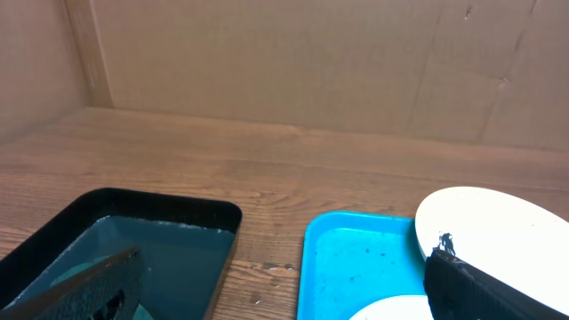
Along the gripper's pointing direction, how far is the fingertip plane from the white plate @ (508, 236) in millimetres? 189
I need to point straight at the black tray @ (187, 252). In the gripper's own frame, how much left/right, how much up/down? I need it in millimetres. left 104, down 148
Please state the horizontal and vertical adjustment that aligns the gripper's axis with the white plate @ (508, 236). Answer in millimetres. right 259, down 152
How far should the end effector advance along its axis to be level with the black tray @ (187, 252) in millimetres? 159
